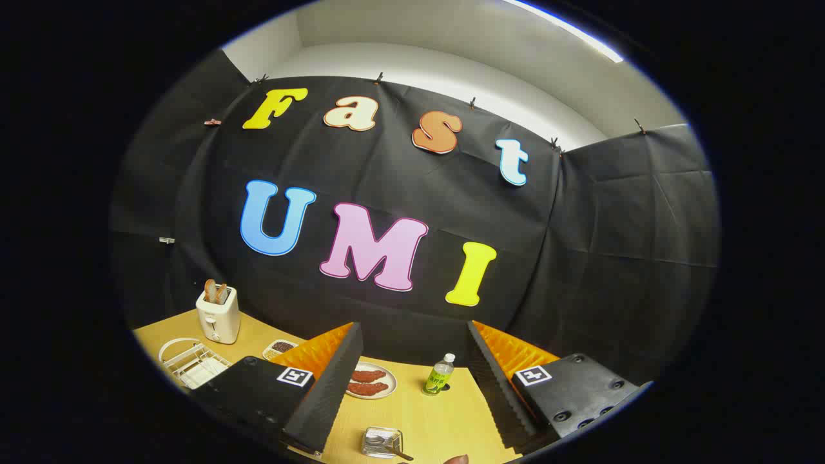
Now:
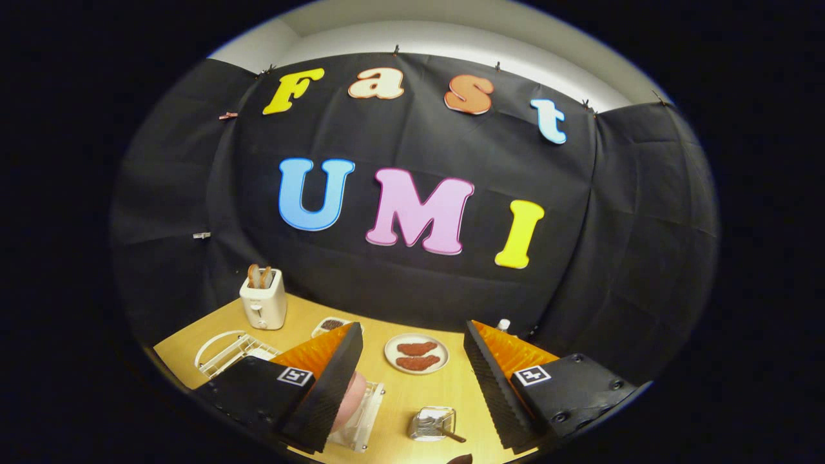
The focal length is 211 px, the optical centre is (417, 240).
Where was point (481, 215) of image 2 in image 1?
[433, 255]
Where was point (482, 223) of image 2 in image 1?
[434, 263]
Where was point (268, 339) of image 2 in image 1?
[221, 351]
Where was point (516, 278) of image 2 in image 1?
[466, 315]
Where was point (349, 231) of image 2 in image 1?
[304, 260]
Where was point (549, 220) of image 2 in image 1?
[501, 261]
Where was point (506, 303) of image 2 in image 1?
[454, 340]
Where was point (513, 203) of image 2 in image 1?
[466, 245]
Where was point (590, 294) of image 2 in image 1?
[543, 330]
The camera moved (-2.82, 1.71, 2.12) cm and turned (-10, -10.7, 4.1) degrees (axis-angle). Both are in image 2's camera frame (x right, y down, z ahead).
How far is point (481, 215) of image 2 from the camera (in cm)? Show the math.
Match in image 1: (433, 255)
Lens distortion: small
Without the rotation = (433, 255) rotated by (10, 10.7, -4.1) degrees = (474, 215)
Shift in x = 474 − 481 = -7 px, too small to triangulate
Depth ≈ 69.8 cm
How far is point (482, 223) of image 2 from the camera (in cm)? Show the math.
Match in image 1: (434, 263)
Lens distortion: small
Without the rotation = (434, 263) rotated by (10, 10.7, -4.1) degrees = (475, 223)
Shift in x = 475 − 482 = -7 px, too small to triangulate
Depth ≈ 70.5 cm
